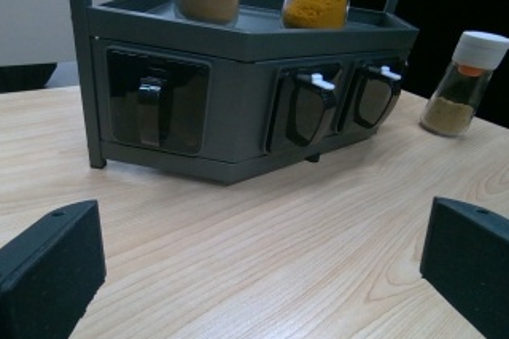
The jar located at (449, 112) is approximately 0.06 metres in width.
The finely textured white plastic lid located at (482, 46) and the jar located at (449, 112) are 0.10 metres apart.
